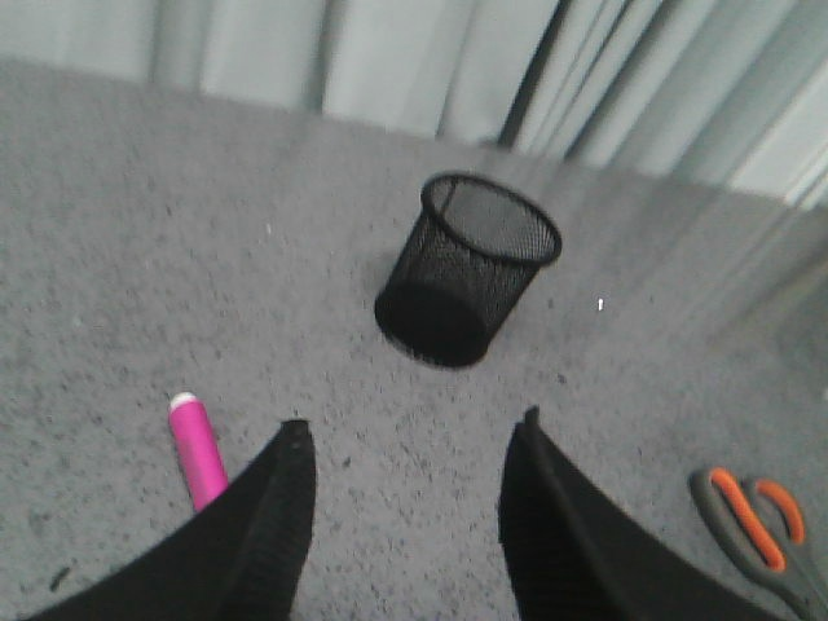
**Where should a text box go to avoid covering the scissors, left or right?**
left

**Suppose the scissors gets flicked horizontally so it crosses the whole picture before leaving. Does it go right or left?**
left

